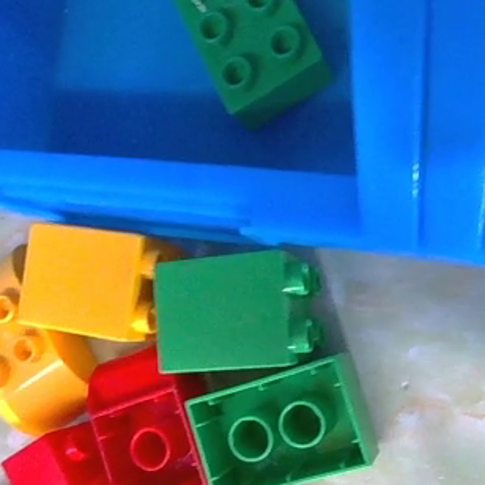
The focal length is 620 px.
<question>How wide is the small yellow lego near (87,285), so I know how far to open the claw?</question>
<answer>~4.1 centimeters</answer>
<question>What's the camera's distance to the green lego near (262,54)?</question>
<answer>~17.7 centimeters</answer>
